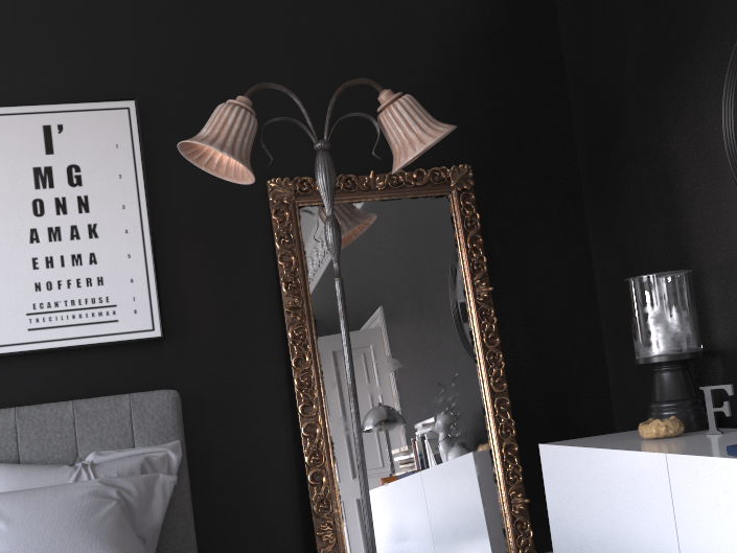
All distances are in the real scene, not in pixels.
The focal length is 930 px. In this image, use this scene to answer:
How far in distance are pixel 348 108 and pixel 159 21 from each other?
3.09ft

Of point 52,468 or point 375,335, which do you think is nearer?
point 52,468

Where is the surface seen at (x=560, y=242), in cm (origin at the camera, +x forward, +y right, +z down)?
(459, 93, -16)

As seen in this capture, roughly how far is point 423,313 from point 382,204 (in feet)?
1.78

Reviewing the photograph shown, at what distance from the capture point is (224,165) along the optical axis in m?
3.64

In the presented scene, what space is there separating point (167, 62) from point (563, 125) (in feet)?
6.36

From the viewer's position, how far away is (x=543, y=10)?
187 inches

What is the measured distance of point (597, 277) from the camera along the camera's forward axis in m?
4.58

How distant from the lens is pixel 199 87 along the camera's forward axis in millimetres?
4233

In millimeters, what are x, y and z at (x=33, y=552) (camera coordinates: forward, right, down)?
(3036, -1131, 932)

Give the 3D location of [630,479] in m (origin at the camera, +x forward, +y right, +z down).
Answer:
(3.17, 0.89, 0.69)

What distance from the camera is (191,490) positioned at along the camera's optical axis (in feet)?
13.0

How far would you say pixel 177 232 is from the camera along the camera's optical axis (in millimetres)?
4111

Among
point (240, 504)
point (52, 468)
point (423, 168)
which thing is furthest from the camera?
point (423, 168)

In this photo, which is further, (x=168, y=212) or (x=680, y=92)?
(x=168, y=212)

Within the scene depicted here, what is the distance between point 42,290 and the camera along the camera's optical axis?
388 cm

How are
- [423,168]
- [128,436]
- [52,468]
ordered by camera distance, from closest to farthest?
[52,468], [128,436], [423,168]

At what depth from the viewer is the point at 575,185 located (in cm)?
465

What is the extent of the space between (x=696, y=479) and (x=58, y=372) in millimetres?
2568

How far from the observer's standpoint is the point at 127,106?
4087 mm

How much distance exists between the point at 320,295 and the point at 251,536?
3.65 ft

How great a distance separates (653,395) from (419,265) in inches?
47.3

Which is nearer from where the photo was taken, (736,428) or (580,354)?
(736,428)
